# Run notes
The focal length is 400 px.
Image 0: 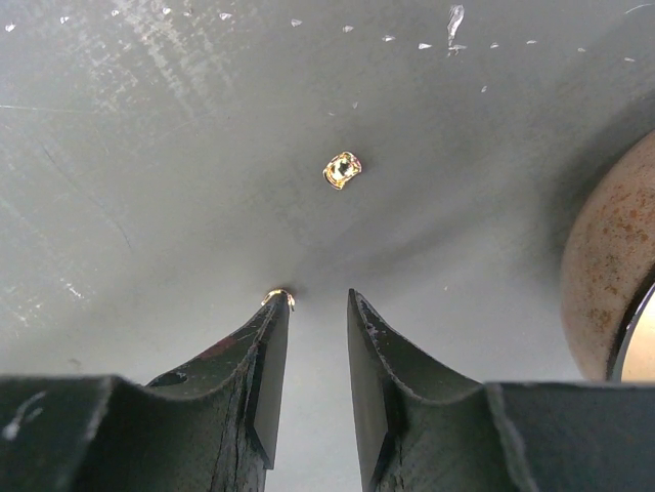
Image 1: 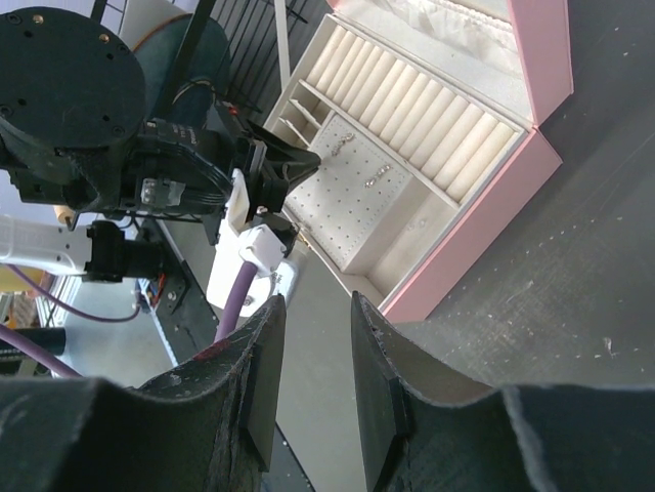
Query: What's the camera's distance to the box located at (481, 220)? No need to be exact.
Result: about 282 millimetres
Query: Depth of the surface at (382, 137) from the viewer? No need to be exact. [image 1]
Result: about 328 millimetres
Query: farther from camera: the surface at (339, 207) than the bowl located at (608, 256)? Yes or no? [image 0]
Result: yes
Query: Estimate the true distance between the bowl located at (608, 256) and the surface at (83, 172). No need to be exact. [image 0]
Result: about 165 millimetres
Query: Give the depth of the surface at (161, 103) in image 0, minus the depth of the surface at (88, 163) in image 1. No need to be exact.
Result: -36 millimetres
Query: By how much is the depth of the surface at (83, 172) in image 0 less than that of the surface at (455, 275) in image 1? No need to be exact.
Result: 191 millimetres
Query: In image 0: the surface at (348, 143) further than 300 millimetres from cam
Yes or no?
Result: no
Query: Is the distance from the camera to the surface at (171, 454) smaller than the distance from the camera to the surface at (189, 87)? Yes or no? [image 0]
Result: yes
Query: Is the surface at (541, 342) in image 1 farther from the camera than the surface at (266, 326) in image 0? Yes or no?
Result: yes
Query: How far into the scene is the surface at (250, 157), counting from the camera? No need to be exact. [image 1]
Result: about 231 millimetres
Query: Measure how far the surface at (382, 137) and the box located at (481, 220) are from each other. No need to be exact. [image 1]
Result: about 106 millimetres
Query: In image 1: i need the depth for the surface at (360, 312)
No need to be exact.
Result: about 123 millimetres
